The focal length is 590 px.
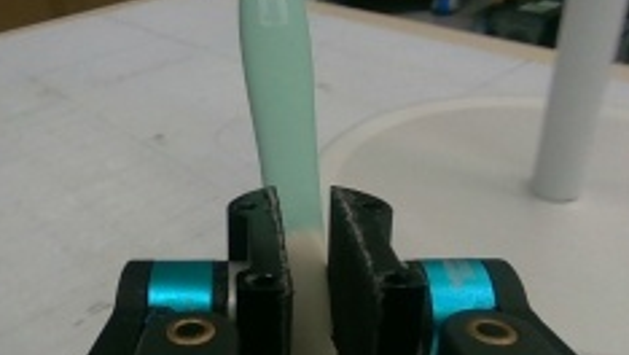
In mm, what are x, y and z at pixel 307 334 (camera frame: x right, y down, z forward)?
(-1, 28, 102)

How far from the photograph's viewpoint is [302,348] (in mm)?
99

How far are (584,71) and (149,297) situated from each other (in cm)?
19.7

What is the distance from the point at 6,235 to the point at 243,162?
0.400 ft

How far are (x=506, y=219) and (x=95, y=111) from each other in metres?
0.264

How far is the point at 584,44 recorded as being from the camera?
0.223 m

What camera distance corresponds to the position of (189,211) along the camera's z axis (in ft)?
0.877

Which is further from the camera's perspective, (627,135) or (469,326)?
(627,135)

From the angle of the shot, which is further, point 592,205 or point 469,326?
point 592,205

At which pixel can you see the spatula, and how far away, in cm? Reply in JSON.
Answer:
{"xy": [283, 98], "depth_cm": 16.6}

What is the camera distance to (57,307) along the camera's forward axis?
0.210 m

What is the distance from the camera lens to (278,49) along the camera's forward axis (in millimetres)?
179

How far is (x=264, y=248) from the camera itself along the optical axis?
0.086 metres

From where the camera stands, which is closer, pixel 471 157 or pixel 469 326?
pixel 469 326

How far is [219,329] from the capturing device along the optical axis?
0.067m

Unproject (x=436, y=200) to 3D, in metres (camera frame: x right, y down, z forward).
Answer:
(0.050, 0.010, 0.253)

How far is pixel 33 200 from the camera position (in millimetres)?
279

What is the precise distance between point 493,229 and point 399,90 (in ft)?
0.566
